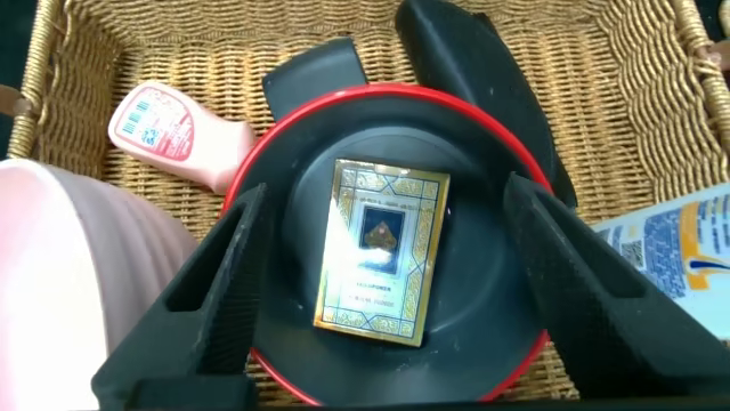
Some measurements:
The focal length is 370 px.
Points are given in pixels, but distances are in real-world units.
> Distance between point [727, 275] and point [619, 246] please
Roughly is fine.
Around 0.05 meters
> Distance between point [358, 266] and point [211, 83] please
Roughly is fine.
Around 0.20 meters
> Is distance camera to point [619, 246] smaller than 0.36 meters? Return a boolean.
True
